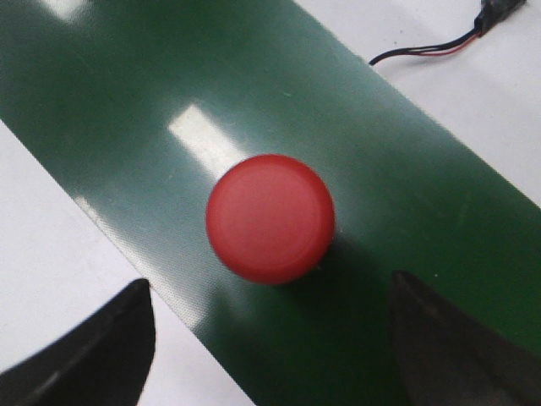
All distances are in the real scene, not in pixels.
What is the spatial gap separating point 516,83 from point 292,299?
0.201 metres

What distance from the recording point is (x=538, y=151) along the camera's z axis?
0.835ft

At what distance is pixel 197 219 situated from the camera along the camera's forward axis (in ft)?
0.657

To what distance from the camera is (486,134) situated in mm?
259

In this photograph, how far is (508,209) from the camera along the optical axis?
183 mm

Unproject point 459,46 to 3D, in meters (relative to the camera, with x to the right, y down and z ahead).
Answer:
(0.123, -0.094, 0.269)

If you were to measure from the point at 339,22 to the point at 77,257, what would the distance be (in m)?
0.233

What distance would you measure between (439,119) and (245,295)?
167mm

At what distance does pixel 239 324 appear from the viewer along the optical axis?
18.9 cm

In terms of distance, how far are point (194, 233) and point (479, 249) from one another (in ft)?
0.420

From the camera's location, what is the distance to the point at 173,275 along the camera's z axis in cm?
19.6

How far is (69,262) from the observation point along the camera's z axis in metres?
0.277

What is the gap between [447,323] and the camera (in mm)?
87

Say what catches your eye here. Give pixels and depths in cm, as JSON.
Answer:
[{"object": "red cap", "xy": [271, 219], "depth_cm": 11.8}]

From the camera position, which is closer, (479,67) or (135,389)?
(135,389)

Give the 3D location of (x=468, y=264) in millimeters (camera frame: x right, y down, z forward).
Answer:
(87, 31, 182)

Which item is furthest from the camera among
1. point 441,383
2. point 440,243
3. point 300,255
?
point 440,243

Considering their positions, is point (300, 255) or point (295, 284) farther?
point (295, 284)
